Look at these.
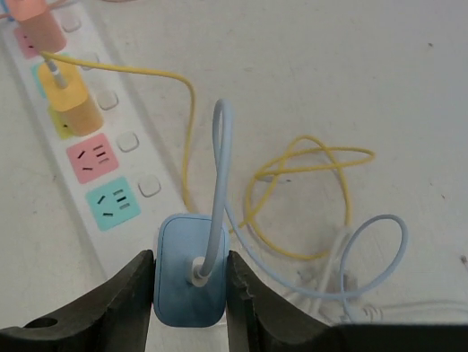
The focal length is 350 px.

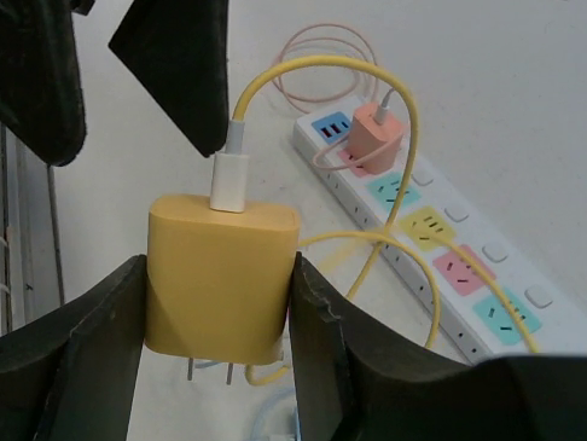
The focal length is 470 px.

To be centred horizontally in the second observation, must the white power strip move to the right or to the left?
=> left
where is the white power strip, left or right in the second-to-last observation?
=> left
